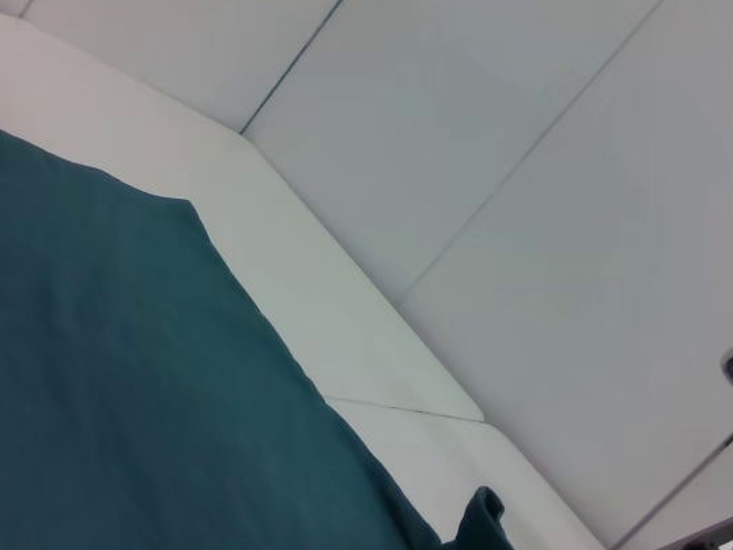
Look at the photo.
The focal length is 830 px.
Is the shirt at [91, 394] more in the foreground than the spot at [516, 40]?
yes
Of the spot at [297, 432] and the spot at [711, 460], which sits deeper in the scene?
the spot at [711, 460]
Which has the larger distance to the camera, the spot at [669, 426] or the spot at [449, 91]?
the spot at [449, 91]
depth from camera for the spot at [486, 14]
42 inches
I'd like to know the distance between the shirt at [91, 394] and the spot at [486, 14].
31 inches
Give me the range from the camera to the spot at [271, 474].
20 inches
